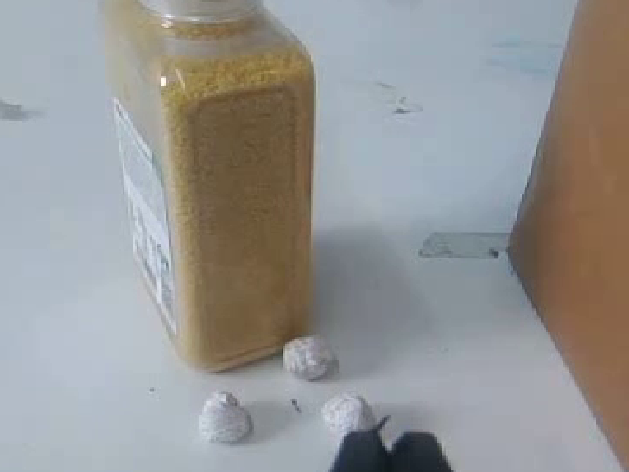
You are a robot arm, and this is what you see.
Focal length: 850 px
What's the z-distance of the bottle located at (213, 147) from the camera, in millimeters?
277 millimeters

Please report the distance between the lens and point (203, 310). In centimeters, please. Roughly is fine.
31 centimeters

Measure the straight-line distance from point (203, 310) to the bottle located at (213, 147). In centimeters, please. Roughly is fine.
7 centimeters

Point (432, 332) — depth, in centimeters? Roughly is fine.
36 centimeters

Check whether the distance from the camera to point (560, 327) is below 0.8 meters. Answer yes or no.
yes

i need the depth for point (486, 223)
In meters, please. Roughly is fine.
0.43 meters

